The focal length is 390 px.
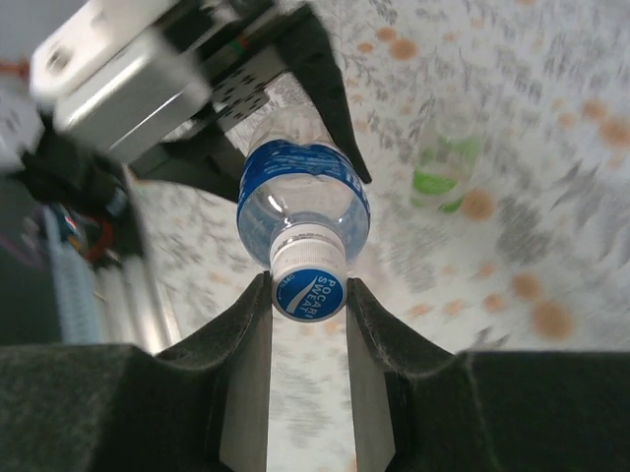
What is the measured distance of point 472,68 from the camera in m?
0.528

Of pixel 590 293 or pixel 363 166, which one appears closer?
pixel 363 166

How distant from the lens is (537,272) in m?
0.415

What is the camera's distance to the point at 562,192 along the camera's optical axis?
444 millimetres

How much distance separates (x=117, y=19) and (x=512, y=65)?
0.551m

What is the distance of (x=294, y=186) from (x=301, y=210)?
0.038 ft

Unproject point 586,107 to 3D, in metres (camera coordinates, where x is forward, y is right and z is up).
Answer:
(0.480, 0.338, 0.159)

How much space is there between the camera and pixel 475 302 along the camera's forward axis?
413 millimetres

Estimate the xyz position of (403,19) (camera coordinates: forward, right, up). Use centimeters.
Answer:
(58.1, 13.0, 32.6)

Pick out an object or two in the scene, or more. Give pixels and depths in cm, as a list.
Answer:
- green bottle (444, 163): 35.3 cm
- blue cap (308, 294): 14.0 cm

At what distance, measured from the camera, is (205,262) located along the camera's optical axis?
1.563 ft

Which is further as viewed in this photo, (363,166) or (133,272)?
(133,272)

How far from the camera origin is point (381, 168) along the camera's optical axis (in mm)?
490

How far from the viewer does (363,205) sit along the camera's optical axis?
0.176 meters

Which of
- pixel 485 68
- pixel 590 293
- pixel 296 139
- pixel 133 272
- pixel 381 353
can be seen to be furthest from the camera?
pixel 485 68

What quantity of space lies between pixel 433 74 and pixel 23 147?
49.6cm

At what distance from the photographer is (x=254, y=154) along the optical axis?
0.667 feet

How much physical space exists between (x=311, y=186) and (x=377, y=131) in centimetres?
37.2
